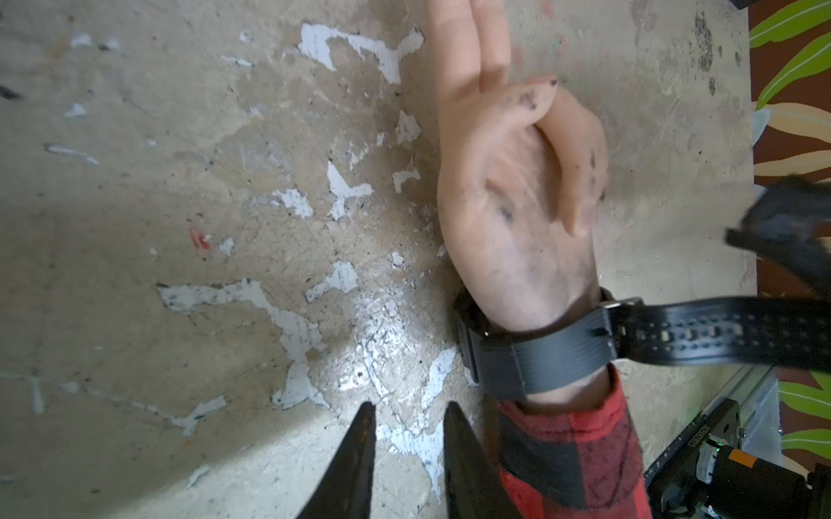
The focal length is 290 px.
* **fingertip-to-black rubbery-strapped watch @ (723, 330) displacement:** Right 0.108 metres / up 0.020 metres / forward 0.017 metres
